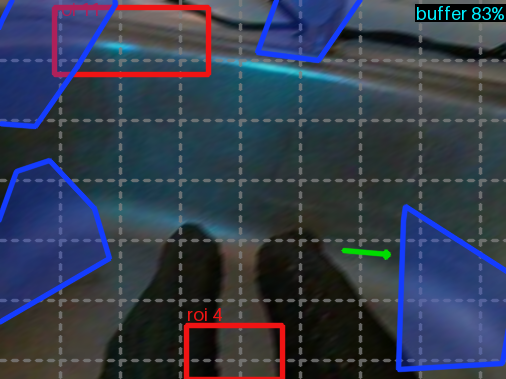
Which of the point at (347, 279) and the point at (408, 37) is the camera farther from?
Farther: the point at (408, 37)

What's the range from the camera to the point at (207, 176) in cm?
Looks like 37.5 cm.

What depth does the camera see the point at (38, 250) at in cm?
35.1 cm, roughly.

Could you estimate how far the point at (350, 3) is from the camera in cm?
The camera is 39.2 cm from the point at (350, 3).

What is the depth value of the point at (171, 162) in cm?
About 37.4 cm from the camera.

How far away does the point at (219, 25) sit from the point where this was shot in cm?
It's roughly 39.4 cm from the lens.

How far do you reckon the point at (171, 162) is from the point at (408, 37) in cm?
About 22.7 cm, straight-line.

